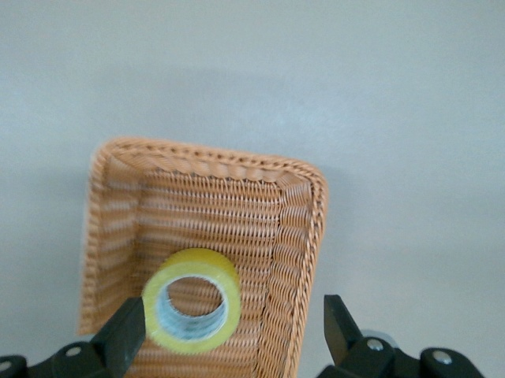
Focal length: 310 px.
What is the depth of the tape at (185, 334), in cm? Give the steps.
True size: about 11.6 cm
Edges: (186, 249), (197, 353)
Size in the image = sqrt((197 - 186)^2 + (353 - 249)^2) = 105 px
Depth = focal length * true size / size in the image = 310 * 11.6 / 105 = 34.2 cm
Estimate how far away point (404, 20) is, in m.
0.35
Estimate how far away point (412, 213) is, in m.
0.39
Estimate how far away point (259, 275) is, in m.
0.38
